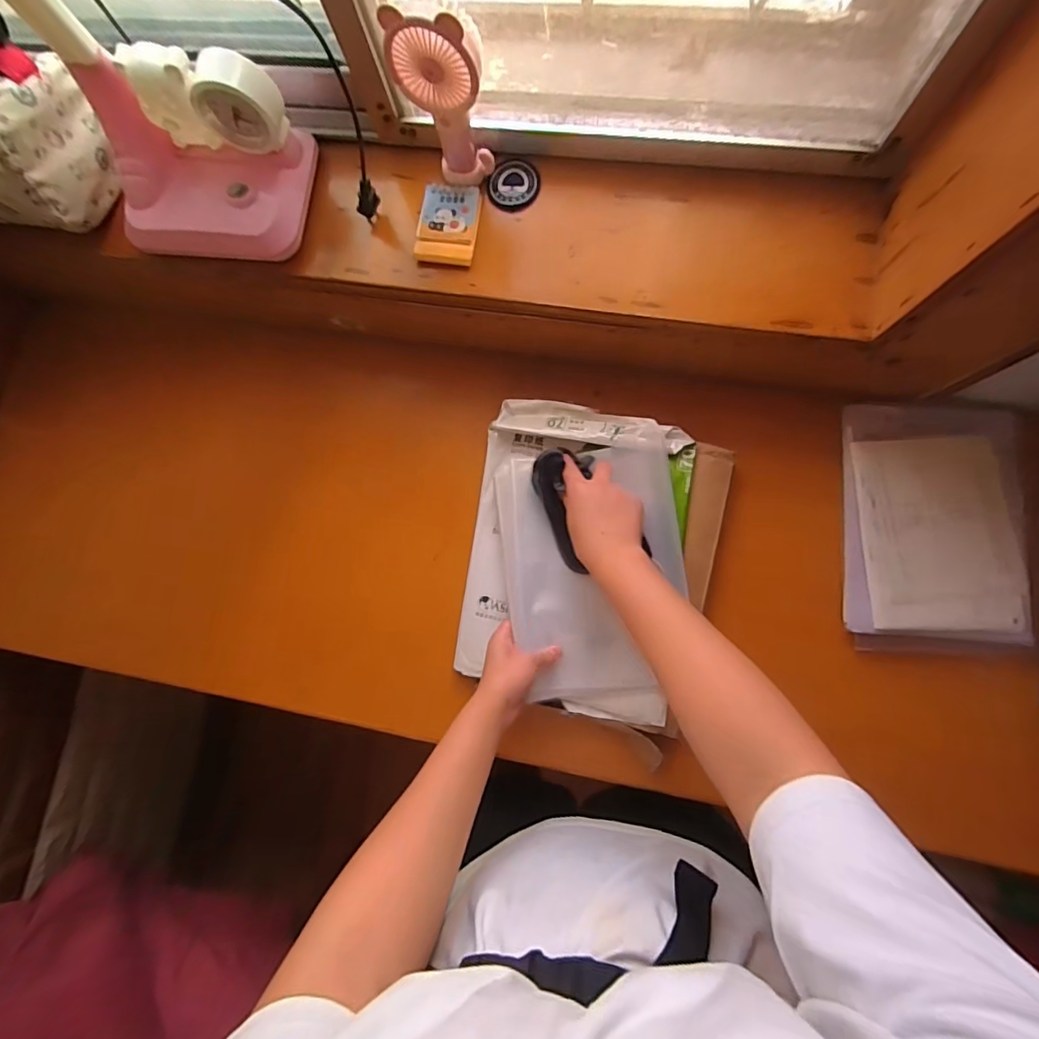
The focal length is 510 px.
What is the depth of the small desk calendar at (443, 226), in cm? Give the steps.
Edges: (452, 186), (442, 265)
Physical size ≈ 8.8 cm
Apparent size = sqrt((452 - 442)^2 + (265 - 186)^2) = 80 px
Depth = focal length * physical size / apparent size = 510 * 8.8 / 80 = 56.1 cm
